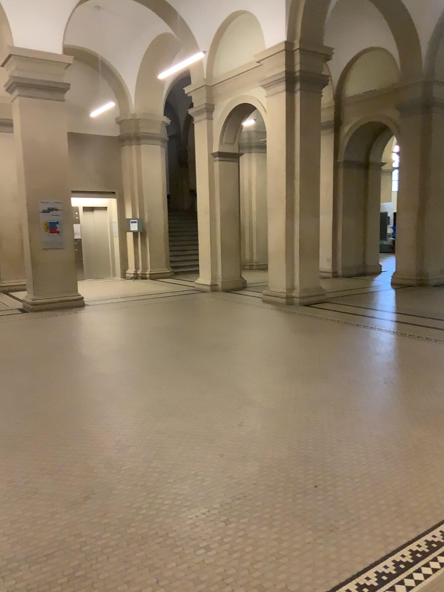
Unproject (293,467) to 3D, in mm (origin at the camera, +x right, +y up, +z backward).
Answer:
(460, -1125, -3107)

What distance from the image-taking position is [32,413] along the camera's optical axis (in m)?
4.06

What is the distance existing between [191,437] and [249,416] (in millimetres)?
576

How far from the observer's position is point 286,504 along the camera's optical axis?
2.70 meters

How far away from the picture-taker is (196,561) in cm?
226

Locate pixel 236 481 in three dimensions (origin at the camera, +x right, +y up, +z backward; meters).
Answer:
(0.09, -1.15, -2.96)

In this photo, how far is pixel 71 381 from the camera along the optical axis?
4848 mm

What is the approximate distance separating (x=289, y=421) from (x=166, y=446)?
3.27 ft

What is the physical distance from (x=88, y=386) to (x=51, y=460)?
147cm

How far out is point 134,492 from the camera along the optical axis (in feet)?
9.34

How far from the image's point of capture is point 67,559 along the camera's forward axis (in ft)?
7.53

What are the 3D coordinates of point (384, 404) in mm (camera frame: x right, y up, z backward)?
(1362, -964, -4105)

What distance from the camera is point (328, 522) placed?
2529 millimetres

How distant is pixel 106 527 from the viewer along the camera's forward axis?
2527mm

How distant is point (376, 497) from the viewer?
9.03 ft
